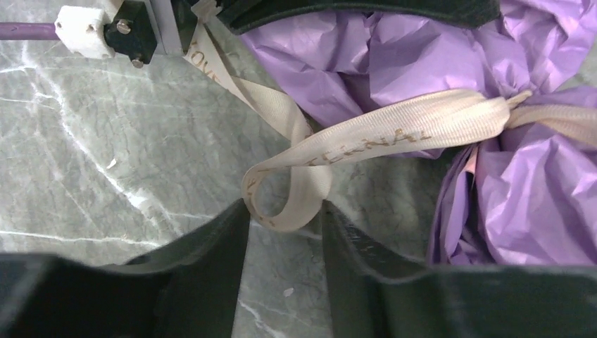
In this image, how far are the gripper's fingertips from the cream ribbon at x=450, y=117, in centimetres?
Approx. 8 centimetres
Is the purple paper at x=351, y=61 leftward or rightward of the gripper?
Right
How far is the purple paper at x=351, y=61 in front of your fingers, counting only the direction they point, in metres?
Approx. 0.05 metres
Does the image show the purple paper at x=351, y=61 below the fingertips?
No
